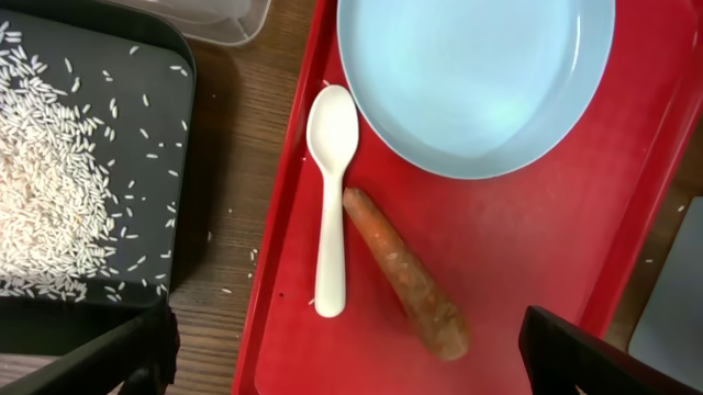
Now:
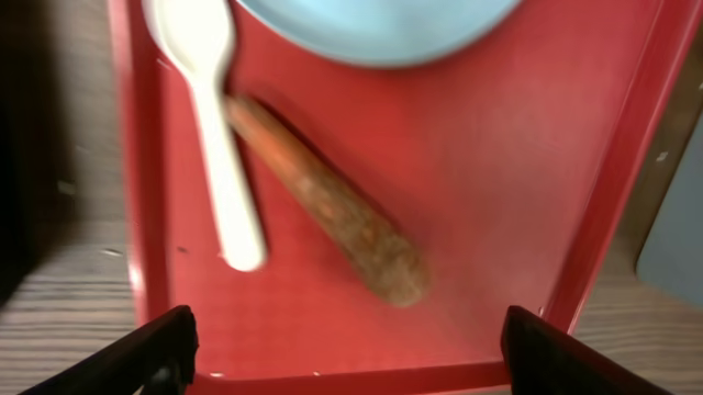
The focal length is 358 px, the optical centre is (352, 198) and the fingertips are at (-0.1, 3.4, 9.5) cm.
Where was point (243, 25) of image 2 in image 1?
[364, 139]
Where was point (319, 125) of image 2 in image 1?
[402, 212]
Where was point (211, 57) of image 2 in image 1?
[343, 160]
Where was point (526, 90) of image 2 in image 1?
[551, 204]
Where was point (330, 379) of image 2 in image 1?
out of view
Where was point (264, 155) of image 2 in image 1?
[364, 232]
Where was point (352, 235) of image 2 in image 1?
[419, 299]
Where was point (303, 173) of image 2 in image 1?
[393, 248]
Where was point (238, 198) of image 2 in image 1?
[338, 261]
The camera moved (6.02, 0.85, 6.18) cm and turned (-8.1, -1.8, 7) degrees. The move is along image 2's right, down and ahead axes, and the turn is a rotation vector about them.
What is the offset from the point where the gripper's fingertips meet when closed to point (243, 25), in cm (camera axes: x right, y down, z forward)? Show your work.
In image 1: (364, 139)
Lens distortion: small
Corrected for the turn = (364, 139) rotated by (8.1, 1.8, -7) degrees = (365, 84)
Disparity in x = 365 - 243 = 122 px
Pixels from centre = 365 - 352 = 13 px
Depth = (focal length * move right - pixels from centre * move ahead) / disparity = (358 * 6.02 - 13 * 6.18) / 122 = (2155.16 - 80.34) / 122 = 2074.82 / 122 = 17.0 cm
Right of the camera = (x - centre x) * depth / focal length = (243 - 352) * 17.0 / 358 = -5.2 cm
Down from the camera = (y - centre y) * depth / focal length = (25 - 198) * 17.0 / 358 = -8.2 cm
From the fingertips = (right, down, depth) - fingertips = (-5.2, -8.2, 17.0) - (-0.1, 3.4, 9.5) = (-5.1, -11.6, 7.5) cm
Is that point where the fingertips would close? no
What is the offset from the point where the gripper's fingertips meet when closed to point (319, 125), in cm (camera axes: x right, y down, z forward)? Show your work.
In image 1: (402, 212)
Lens distortion: small
Corrected for the turn = (402, 212) rotated by (8.1, 1.8, -7) degrees = (412, 154)
Disparity in x = 412 - 319 = 93 px
Pixels from centre = 412 - 352 = 60 px
Depth = (focal length * move right - pixels from centre * move ahead) / disparity = (358 * 6.02 - 60 * 6.18) / 93 = (2155.16 - 370.8) / 93 = 1784.36 / 93 = 19.2 cm
Right of the camera = (x - centre x) * depth / focal length = (319 - 352) * 19.2 / 358 = -1.8 cm
Down from the camera = (y - centre y) * depth / focal length = (125 - 198) * 19.2 / 358 = -3.9 cm
From the fingertips = (right, down, depth) - fingertips = (-1.8, -3.9, 19.2) - (-0.1, 3.4, 9.5) = (-1.7, -7.3, 9.7) cm
Is that point where the fingertips would close? no
